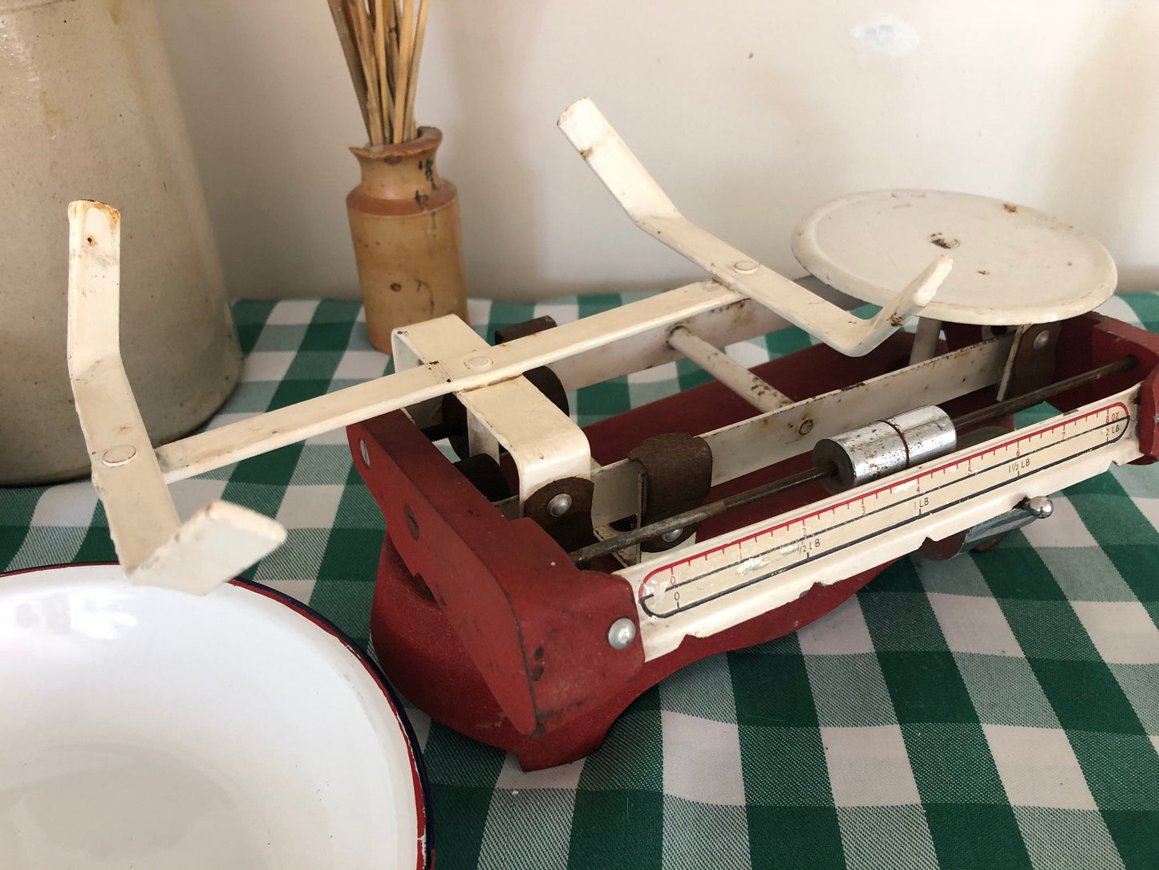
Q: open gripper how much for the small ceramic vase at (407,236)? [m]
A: About 0.049 m, judging by the image.
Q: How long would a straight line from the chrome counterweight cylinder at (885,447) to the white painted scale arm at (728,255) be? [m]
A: Roughly 0.097 m.
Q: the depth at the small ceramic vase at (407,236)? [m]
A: Roughly 0.610 m.
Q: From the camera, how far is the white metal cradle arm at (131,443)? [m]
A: Close to 0.365 m.
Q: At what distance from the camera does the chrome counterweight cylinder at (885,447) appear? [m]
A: Depth: 0.420 m.
